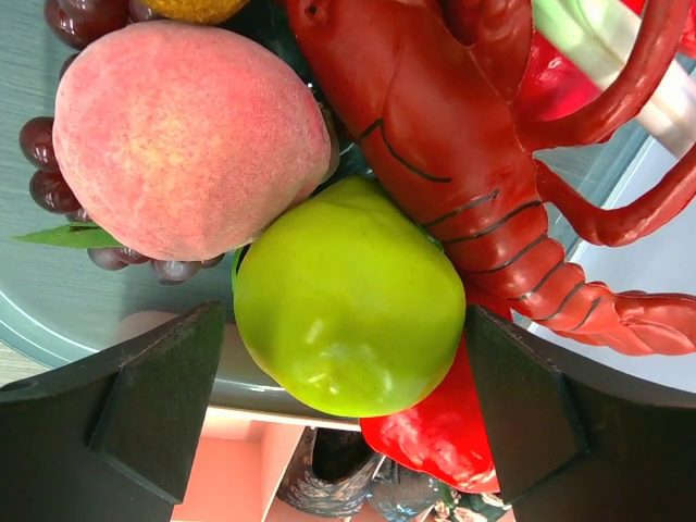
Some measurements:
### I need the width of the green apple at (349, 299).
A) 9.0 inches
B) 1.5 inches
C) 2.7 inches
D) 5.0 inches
C)

